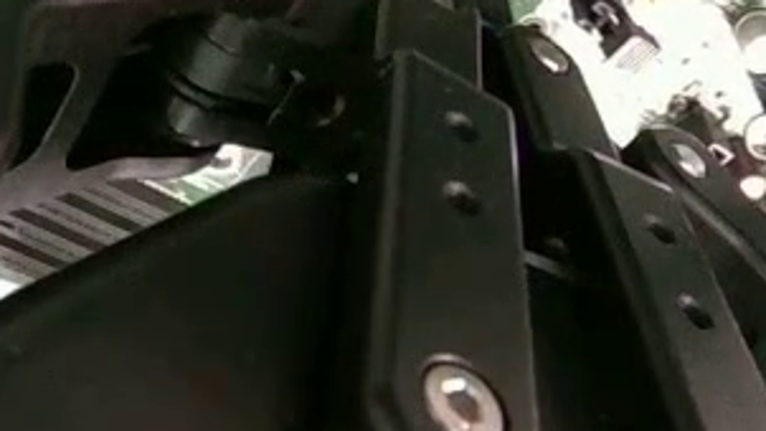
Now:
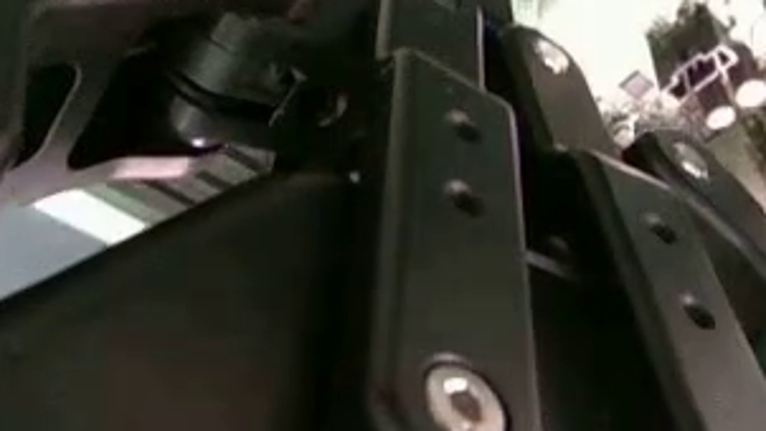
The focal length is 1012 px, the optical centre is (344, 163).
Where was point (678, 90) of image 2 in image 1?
hidden
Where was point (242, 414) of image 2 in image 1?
on the gripper
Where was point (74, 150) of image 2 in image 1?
on the gripper
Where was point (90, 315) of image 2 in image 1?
on the gripper
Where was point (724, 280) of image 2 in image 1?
on the gripper
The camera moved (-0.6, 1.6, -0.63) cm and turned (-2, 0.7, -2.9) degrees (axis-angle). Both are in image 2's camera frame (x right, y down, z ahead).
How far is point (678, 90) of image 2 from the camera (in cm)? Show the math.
Same point in image 1: hidden, so can't triangulate
Estimated depth ≈ 20.4 cm
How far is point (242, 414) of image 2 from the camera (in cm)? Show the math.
Same point in image 1: it moves with the camera, so can't triangulate
Estimated depth ≈ 7.0 cm
